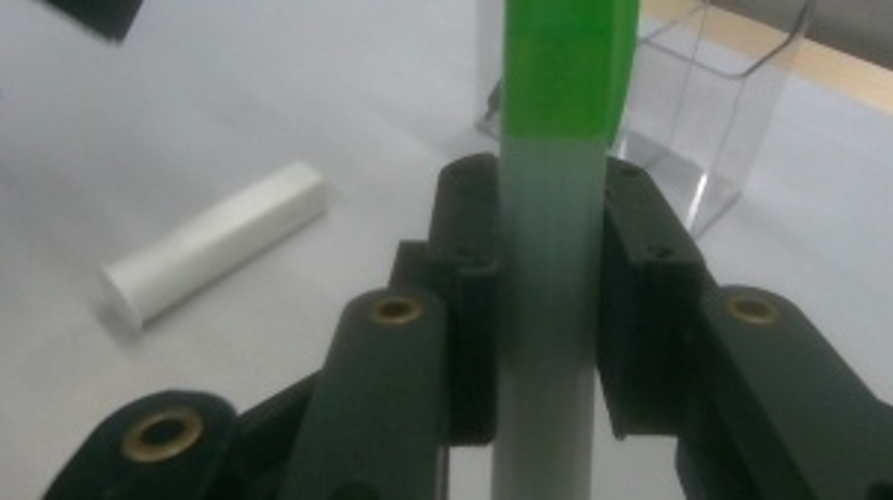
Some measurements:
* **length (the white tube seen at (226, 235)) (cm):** 8.9
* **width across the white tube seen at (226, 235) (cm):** 2.3
